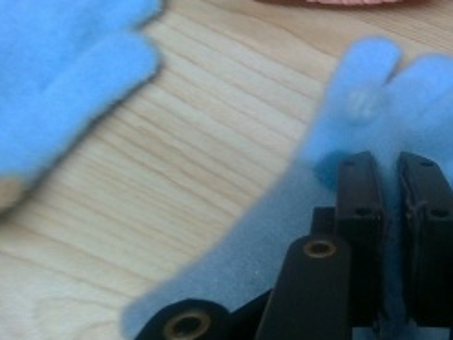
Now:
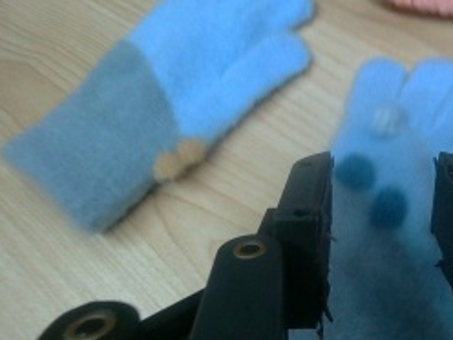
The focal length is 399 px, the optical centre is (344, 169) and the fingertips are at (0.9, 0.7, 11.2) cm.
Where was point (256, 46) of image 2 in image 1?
[89, 51]
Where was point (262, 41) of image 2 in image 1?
[96, 44]
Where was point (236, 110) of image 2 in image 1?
[65, 133]
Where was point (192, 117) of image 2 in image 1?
[3, 148]
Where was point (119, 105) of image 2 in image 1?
out of view
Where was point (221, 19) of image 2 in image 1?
[42, 18]
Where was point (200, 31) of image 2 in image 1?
[10, 36]
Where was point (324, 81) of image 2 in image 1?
[177, 87]
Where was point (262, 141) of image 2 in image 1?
[103, 167]
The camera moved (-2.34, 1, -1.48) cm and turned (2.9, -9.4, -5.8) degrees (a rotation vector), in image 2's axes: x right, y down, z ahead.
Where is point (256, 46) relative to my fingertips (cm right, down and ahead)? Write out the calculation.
Same point in image 1: (89, 51)
Lens distortion: small
Corrected for the turn = (89, 51) rotated by (-2.9, 9.4, 5.8) degrees = (186, 62)
Disparity in x = 186 - 256 = -70 px
Pixels from centre = 186 - 344 = -158 px
Depth = (focal length * move right - pixels from centre * move ahead) / disparity = (399 * (-2.34) - (-158) * (-1.48)) / (-70) = (-933.66 - 233.84) / (-70) = -1167.5 / (-70) = 16.7 cm
Right of the camera = (x - centre x) * depth / focal length = (256 - 344) * 16.7 / 399 = -3.7 cm
Down from the camera = (y - centre y) * depth / focal length = (46 - 169) * 16.7 / 399 = -5.1 cm
From the fingertips = (right, down, depth) - fingertips = (-3.7, -5.1, 16.7) - (0.9, 0.7, 11.2) = (-4.6, -5.8, 5.5) cm
Between the fingers? no
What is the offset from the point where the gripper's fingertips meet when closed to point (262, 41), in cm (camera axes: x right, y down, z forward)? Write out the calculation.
Same point in image 1: (96, 44)
Lens distortion: small
Corrected for the turn = (96, 44) rotated by (-2.9, 9.4, 5.8) degrees = (193, 56)
Disparity in x = 193 - 262 = -69 px
Pixels from centre = 193 - 344 = -151 px
Depth = (focal length * move right - pixels from centre * move ahead) / disparity = (399 * (-2.34) - (-151) * (-1.48)) / (-69) = (-933.66 - 223.48) / (-69) = -1157.14 / (-69) = 16.8 cm
Right of the camera = (x - centre x) * depth / focal length = (262 - 344) * 16.8 / 399 = -3.5 cm
Down from the camera = (y - centre y) * depth / focal length = (41 - 169) * 16.8 / 399 = -5.4 cm
From the fingertips = (right, down, depth) - fingertips = (-3.5, -5.4, 16.8) - (0.9, 0.7, 11.2) = (-4.4, -6.1, 5.6) cm
Between the fingers? no
